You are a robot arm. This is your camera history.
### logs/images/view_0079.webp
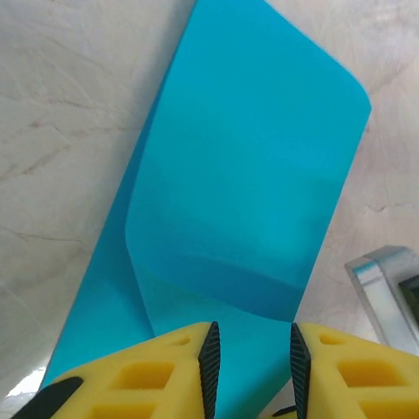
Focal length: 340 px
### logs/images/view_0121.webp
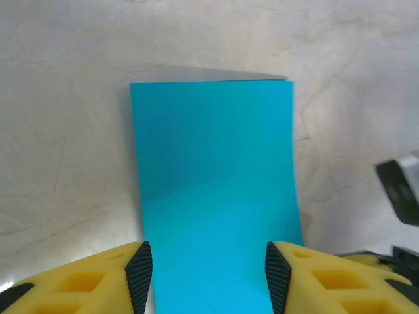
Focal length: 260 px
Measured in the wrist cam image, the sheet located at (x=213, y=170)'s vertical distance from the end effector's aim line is 0.3 inches up.
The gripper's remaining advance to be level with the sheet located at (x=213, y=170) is 1.9 inches.
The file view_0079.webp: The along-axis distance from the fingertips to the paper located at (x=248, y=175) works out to 2.6 inches.
